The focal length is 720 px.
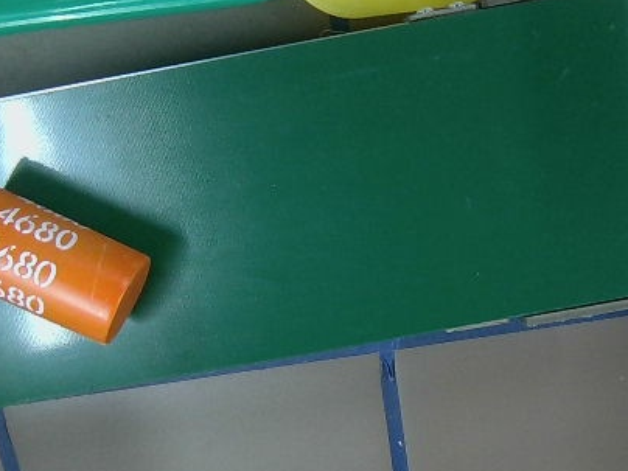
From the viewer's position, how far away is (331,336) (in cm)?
36.4

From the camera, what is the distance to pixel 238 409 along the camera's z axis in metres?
0.45

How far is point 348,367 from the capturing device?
443 millimetres

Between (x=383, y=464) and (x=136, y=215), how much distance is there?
0.744ft

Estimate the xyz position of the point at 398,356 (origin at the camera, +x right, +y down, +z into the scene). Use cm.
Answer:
(5.2, 7.5, 44.0)

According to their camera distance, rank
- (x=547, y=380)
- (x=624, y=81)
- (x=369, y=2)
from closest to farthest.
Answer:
1. (x=624, y=81)
2. (x=369, y=2)
3. (x=547, y=380)

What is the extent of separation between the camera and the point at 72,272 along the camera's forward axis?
0.34m

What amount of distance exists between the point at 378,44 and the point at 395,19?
0.06 m

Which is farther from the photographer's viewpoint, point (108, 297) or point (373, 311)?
point (373, 311)

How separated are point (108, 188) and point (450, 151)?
0.542 ft

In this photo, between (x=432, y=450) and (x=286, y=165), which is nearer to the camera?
(x=286, y=165)

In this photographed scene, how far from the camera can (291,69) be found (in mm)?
338

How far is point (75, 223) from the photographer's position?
0.35 m

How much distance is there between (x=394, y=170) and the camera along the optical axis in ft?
1.13

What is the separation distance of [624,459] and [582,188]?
21.2cm

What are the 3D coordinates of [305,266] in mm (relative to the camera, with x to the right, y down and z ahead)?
(-4, 15, 357)

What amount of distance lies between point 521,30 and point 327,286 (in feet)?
0.50

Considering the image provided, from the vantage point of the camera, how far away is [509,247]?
0.35m

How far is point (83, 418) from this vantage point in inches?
17.97

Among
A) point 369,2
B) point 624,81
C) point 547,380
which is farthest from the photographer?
point 547,380

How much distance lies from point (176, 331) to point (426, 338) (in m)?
0.15

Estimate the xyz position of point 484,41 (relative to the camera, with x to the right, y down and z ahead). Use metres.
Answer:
(0.078, -0.089, 0.332)
